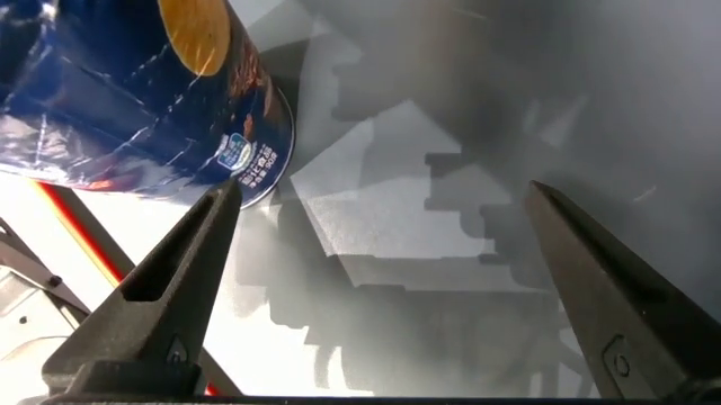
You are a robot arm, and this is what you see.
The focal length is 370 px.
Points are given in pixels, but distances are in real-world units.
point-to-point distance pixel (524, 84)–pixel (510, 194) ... 0.050 m.
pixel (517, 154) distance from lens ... 0.158 m.
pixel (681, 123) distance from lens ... 0.158 m.
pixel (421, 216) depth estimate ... 0.156 m.
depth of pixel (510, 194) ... 0.156 m.
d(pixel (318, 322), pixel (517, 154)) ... 0.111 m.
